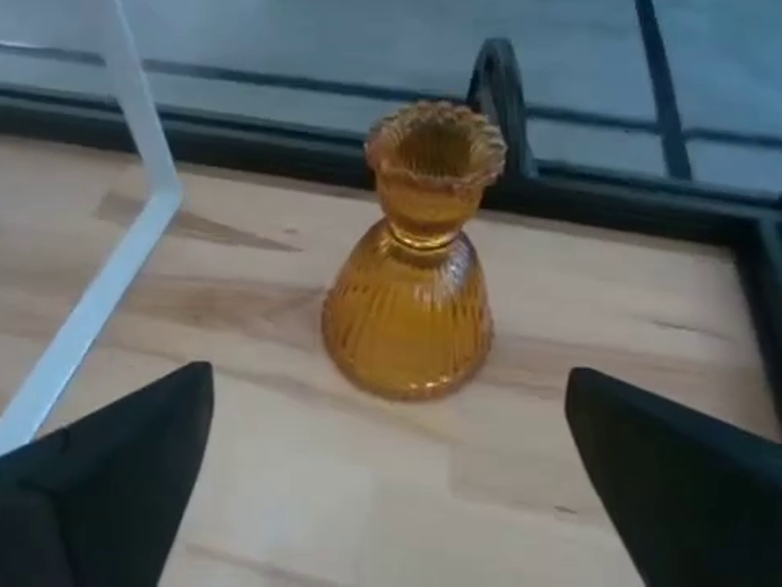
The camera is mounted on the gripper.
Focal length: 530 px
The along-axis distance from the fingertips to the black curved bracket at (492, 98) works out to 0.176 meters.
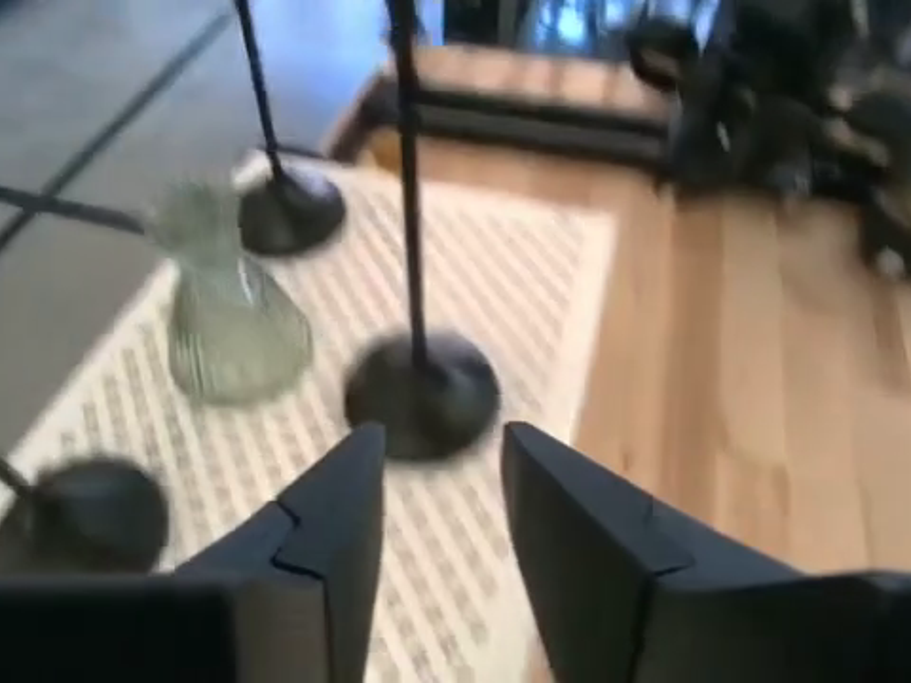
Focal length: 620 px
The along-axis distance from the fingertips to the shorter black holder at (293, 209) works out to 0.241 meters.
